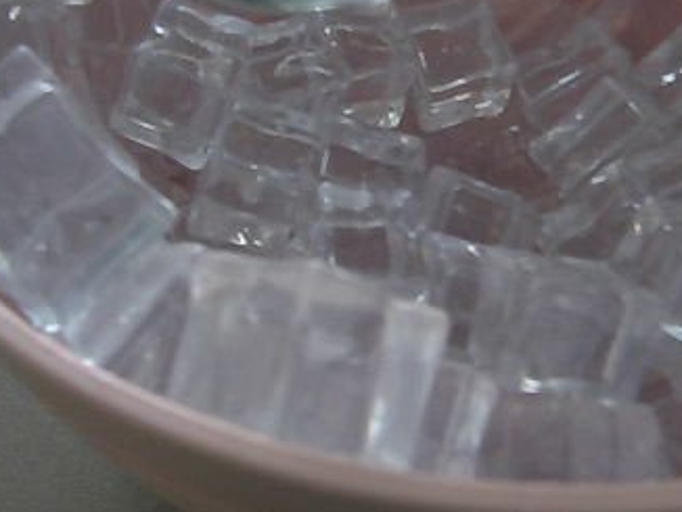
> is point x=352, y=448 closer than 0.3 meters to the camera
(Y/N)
Y
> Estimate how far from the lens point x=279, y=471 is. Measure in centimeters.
9.6
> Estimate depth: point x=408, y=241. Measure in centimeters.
21.8
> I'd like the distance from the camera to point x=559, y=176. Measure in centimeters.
20.2
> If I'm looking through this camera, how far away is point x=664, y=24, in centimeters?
22.6
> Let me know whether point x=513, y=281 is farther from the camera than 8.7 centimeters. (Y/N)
Y
